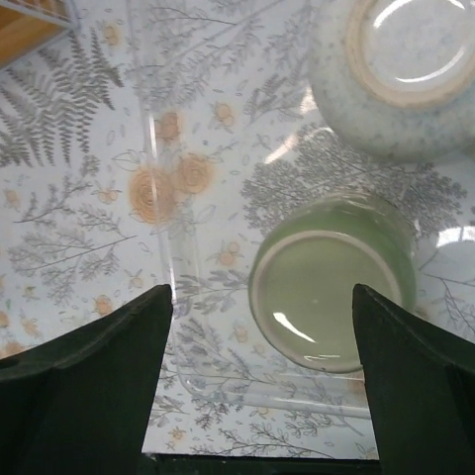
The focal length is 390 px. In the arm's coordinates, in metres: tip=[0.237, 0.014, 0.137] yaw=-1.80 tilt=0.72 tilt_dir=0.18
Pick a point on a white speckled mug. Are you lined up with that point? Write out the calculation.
White speckled mug: pixel (417, 79)
Where the gripper would land if lowered straight down: (288, 265)
Offset right in the image ≈ 0.051 m
Offset up in the image ≈ 0.080 m
Image right, in the arm's axes = (cos(yaw), sin(yaw)) = (cos(-1.80), sin(-1.80)) = (-0.227, -0.974)
Image up, in the arm's axes = (-sin(yaw), cos(yaw)) = (0.974, -0.227)
Move = offset right × image right + offset up × image up = 0.051 × (-0.227, -0.974) + 0.080 × (0.974, -0.227) = (0.066, -0.068) m
Target = tip + move = (0.237, 0.014) + (0.066, -0.068) = (0.303, -0.054) m
Length of the move = √(0.066² + (-0.068)²) = 0.095 m
Lined up (within 0.02 m)? 0.095 ≥ 0.02, so no
